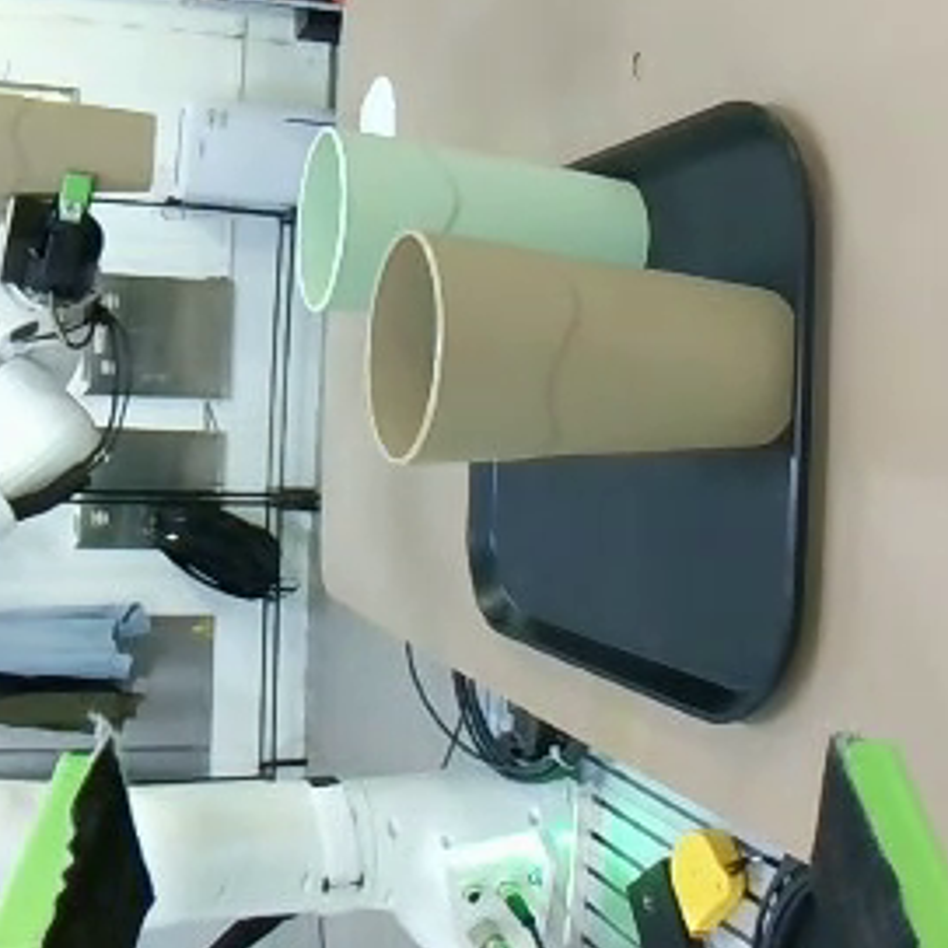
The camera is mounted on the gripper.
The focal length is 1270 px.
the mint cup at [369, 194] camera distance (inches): 21.4
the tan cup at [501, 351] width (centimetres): 6.9
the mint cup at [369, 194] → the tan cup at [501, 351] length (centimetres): 14.6
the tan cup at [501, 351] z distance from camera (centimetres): 43.1
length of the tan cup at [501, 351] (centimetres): 16.8
